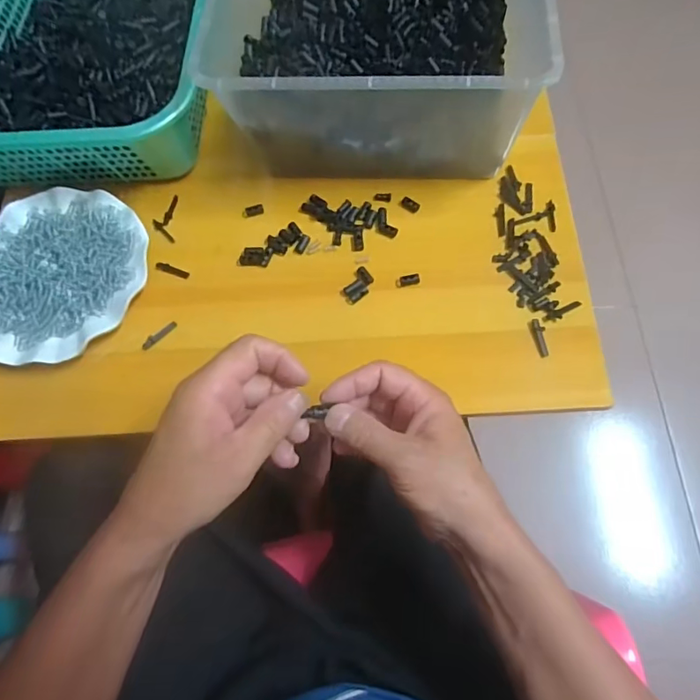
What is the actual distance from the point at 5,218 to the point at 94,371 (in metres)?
0.199

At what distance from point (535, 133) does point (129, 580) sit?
0.531 meters

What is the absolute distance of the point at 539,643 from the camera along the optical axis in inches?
12.11

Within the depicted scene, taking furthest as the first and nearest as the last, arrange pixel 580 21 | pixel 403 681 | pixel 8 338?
pixel 580 21, pixel 8 338, pixel 403 681

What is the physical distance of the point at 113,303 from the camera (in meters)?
0.493

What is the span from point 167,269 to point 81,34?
0.938ft

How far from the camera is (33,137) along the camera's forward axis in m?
0.484

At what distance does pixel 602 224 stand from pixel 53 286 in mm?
991

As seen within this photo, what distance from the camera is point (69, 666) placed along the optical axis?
0.965 feet

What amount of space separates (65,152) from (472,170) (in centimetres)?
39.8

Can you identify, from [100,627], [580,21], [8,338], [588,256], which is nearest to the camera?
[100,627]

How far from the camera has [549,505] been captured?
67.58 inches

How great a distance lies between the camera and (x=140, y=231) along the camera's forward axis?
1.668ft

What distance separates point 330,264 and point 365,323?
71 mm

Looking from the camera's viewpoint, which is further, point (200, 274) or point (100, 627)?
point (200, 274)

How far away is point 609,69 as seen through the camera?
3.931ft

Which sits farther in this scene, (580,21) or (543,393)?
(580,21)

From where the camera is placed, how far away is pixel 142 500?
0.297 metres

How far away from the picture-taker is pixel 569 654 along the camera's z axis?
30.1cm

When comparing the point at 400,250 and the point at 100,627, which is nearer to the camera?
the point at 100,627

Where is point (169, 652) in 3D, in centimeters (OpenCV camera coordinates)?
(-15.2, 25.8, 45.9)

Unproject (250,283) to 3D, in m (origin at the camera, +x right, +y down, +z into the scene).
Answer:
(-0.095, -0.066, 0.497)

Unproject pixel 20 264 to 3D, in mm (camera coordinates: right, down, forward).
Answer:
(-319, -85, 517)
